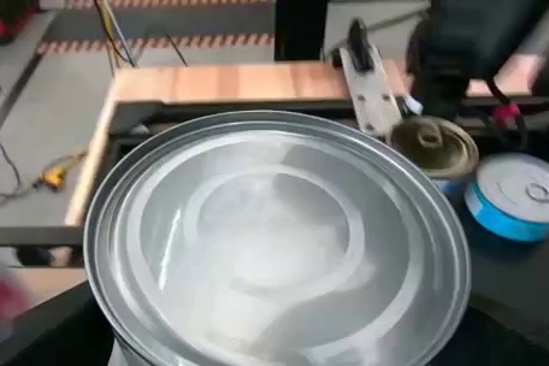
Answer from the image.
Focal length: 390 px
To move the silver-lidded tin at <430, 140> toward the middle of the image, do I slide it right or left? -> left
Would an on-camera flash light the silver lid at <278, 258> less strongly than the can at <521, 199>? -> no
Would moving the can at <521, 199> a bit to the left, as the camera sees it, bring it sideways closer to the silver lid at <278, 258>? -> yes
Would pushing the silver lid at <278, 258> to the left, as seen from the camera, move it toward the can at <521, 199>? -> no
